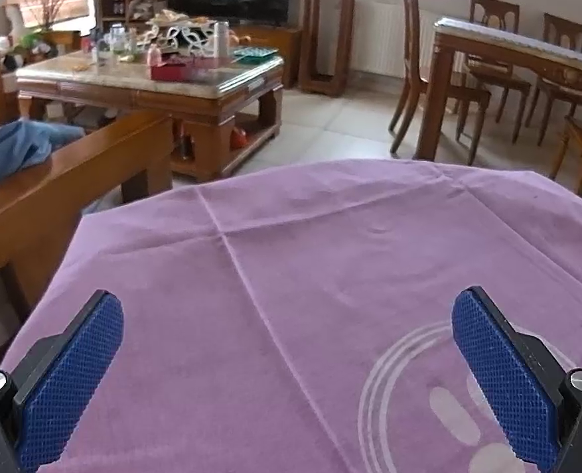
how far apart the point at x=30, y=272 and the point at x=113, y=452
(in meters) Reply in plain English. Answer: Best guess: 0.697 m.
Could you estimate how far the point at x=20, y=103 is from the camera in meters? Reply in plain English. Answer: Around 1.939 m.
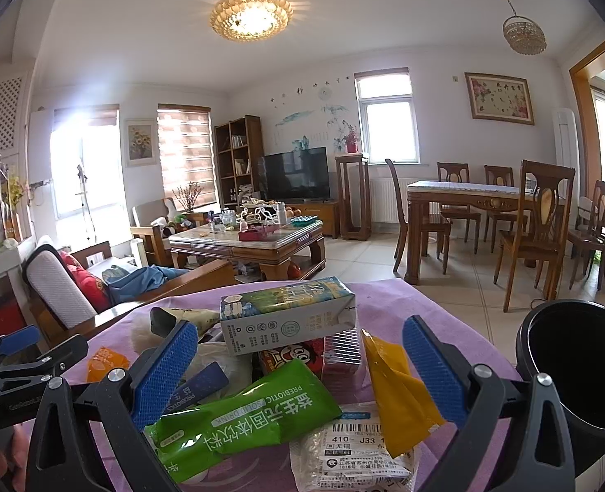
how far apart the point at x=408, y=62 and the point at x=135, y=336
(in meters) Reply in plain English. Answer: Best guess: 3.788 m.
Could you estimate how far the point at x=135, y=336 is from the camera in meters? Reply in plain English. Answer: Around 0.237 m.
